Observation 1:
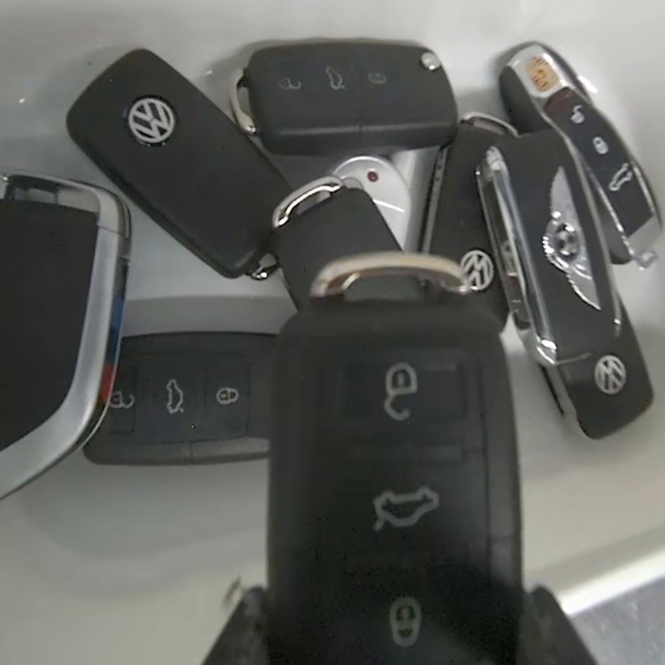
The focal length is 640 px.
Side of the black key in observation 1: left.
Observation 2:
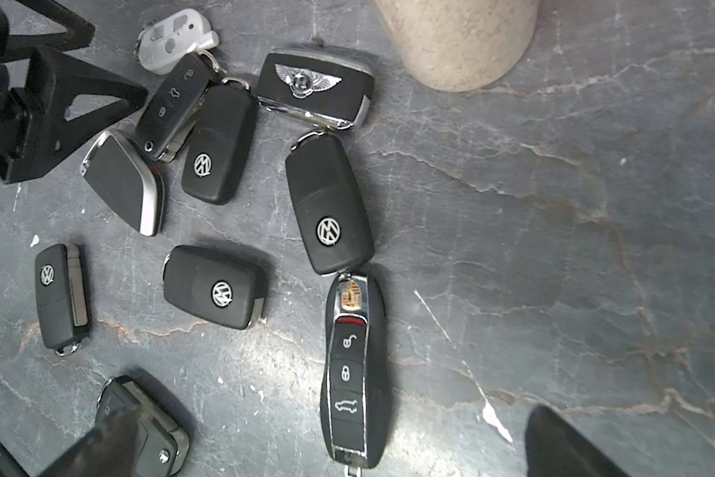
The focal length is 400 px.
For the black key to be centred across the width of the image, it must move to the right.
